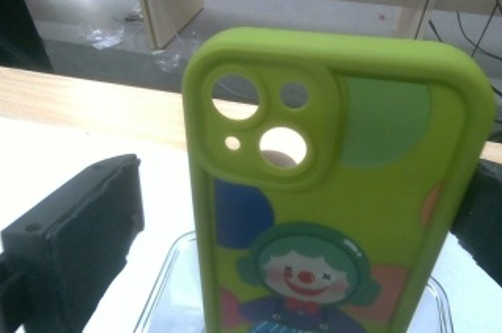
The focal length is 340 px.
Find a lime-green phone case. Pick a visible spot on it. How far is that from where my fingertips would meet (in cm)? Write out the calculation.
Where the fingertips would meet: at (291, 165), depth ~ 11.2 cm
Lime-green phone case: at (340, 192), depth ~ 9.8 cm
Forward = object depth - fingertip depth = 9.8 - 11.2 = -1.4 cm
Right of the fingertips ~ 1.3 cm
Down from the fingertips ~ 0.7 cm
Straight-line distance = sqrt(forward**2 + right**2 + down**2) = sqrt((-1.4)**2 + 1.3**2 + 0.7**2) = 2.0 cm
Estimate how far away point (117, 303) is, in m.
0.189
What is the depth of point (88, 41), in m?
1.756
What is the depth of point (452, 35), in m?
1.631
